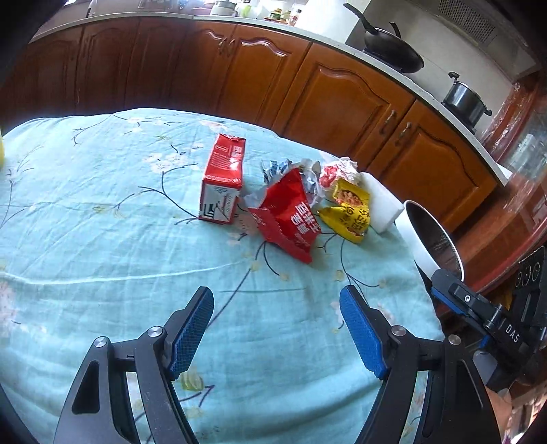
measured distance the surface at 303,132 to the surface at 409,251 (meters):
0.714
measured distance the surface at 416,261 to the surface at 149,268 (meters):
0.381
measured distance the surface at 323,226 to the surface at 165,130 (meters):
0.284
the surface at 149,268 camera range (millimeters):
157
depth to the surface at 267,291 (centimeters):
18.9
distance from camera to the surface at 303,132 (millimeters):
860
